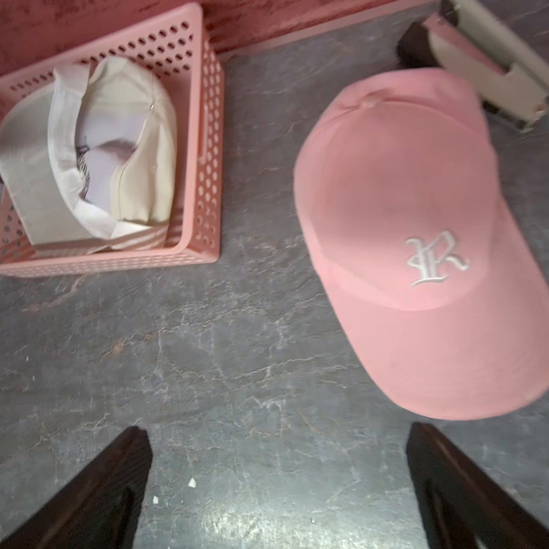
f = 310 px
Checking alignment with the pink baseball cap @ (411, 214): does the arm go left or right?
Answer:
Right.
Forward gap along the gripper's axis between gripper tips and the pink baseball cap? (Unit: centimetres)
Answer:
~13.8 cm.
